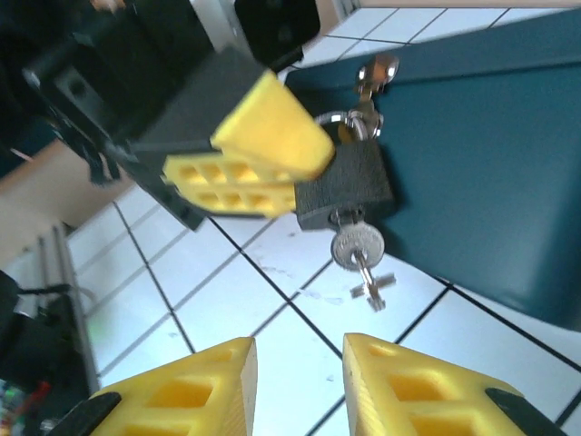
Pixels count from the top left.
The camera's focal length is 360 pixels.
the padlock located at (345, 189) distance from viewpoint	11.6cm.
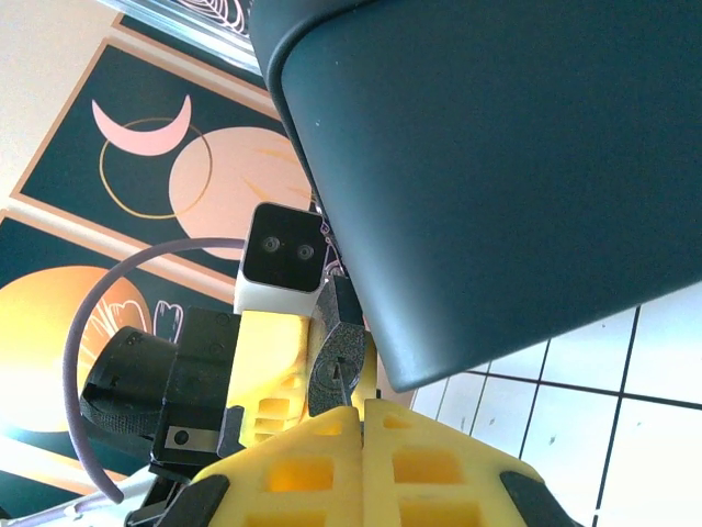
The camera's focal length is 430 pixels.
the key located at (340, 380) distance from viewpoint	12.2cm.
